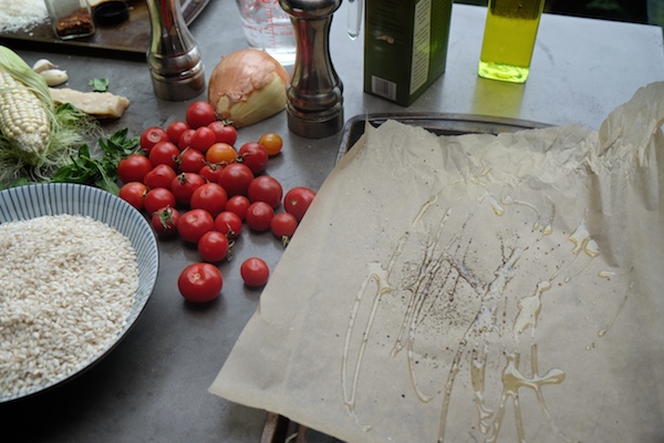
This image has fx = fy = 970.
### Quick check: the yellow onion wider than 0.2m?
No

